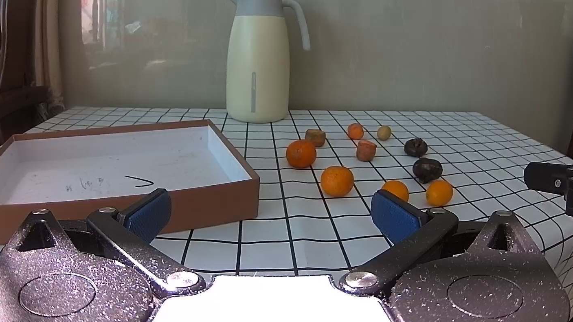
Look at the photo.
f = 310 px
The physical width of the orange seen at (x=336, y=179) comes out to 3.9 cm.
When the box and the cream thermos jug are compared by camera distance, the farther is the cream thermos jug.
